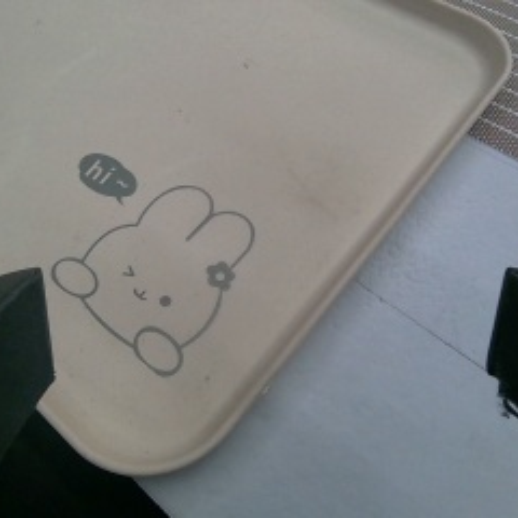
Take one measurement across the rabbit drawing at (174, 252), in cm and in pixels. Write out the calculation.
True span ≈ 6.7 cm
Edge pixels: (107, 328), (215, 207)
Apparent span = sqrt((215 - 107)^2 + (328 - 207)^2) = 162 px
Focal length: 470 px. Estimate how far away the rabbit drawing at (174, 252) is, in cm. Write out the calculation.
Distance from the camera = focal length * true span / apparent span = 470 * 6.7 / 162 = 19.4 cm
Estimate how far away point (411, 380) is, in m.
0.169
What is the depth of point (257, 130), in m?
0.222
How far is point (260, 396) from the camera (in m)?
0.160
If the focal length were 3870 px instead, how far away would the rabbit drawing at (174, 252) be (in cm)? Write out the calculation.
Distance from the camera = focal length * true span / apparent span = 3870 * 6.7 / 162 = 160.1 cm
